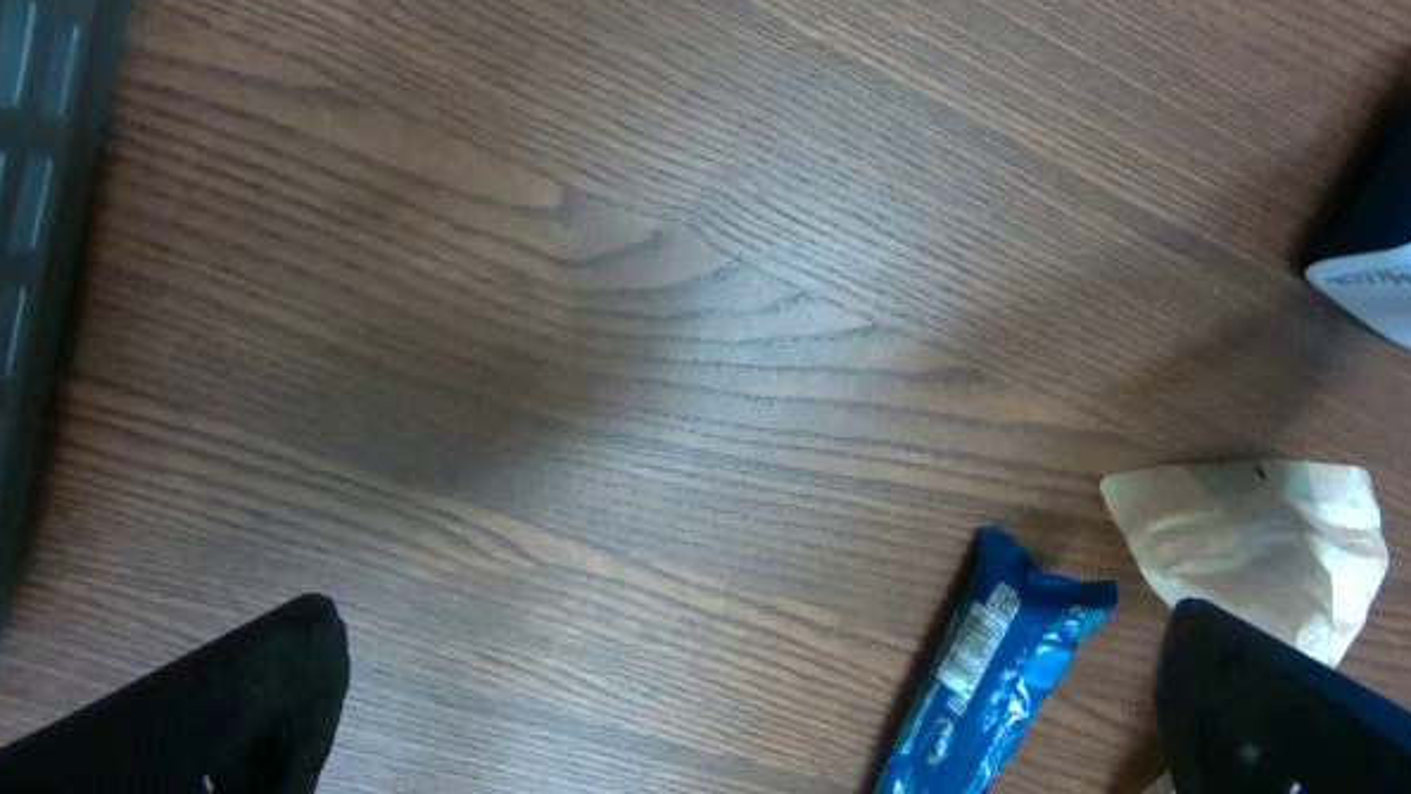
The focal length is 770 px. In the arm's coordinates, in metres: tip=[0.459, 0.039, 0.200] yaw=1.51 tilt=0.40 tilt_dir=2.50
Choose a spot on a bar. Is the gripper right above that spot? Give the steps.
Bar: at (1001, 676)
Where the gripper would land: (618, 388)
Error right in the picture ≈ 0.150 m
Error up in the picture ≈ -0.116 m
Picture right, in the arm's axes = (cos(yaw), sin(yaw)) = (cos(1.51), sin(1.51)) = (0.061, 0.998)
Picture up, in the arm's axes = (-sin(yaw), cos(yaw)) = (-0.998, 0.061)
Move = error right · picture right + error up · picture up = 0.150 · (0.061, 0.998) + (-0.116) · (-0.998, 0.061) = (0.125, 0.143) m
Target = tip + move = (0.459, 0.039) + (0.125, 0.143) = (0.584, 0.182) m
Distance to move = √(0.125² + 0.143²) = 0.190 m
Lined up (within 0.02 m)? 0.190 ≥ 0.02, so no
